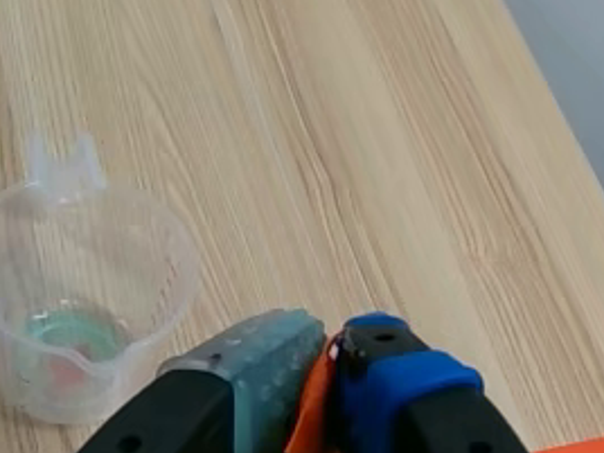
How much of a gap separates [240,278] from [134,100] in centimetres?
13.6

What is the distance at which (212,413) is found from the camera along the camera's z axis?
9.6cm

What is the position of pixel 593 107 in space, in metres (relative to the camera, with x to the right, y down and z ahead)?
(0.340, -0.140, 1.017)

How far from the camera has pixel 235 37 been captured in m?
0.622

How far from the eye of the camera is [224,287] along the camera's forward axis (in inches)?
19.63

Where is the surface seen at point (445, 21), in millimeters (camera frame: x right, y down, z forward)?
(113, -160, 705)

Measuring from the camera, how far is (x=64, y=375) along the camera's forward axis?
36.3 cm

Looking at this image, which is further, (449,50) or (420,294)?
(449,50)

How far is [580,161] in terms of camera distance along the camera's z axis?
65.4cm

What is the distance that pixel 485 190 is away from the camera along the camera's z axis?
605mm

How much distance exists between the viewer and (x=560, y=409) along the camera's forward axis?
511 millimetres

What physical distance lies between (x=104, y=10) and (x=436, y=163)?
23.5 centimetres

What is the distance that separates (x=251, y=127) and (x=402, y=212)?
10.9 centimetres

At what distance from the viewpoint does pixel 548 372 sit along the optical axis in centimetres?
52.6

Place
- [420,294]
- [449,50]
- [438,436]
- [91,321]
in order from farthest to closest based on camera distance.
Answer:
[449,50]
[420,294]
[91,321]
[438,436]

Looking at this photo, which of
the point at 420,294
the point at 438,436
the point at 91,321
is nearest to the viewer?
the point at 438,436

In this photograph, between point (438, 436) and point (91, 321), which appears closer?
point (438, 436)

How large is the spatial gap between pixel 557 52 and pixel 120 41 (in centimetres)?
57.0

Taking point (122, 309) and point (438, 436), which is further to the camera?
point (122, 309)

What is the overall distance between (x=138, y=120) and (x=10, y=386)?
209mm

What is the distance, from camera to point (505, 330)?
537 millimetres

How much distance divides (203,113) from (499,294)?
216 millimetres

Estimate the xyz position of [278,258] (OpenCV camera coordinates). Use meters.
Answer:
(-0.013, 0.019, 0.521)
